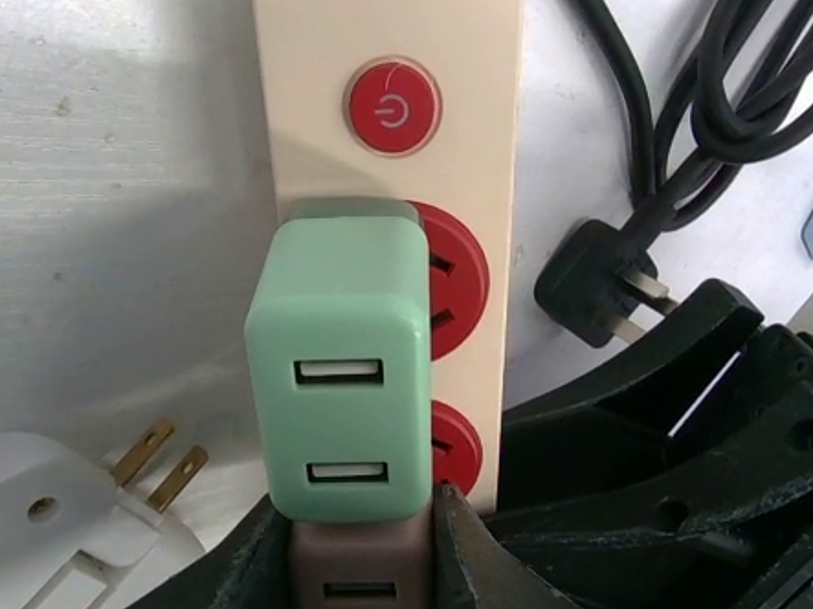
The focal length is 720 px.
How long does the teal adapter seen at (336, 325) measure from end to end? A rough figure will do. Around 0.06 m
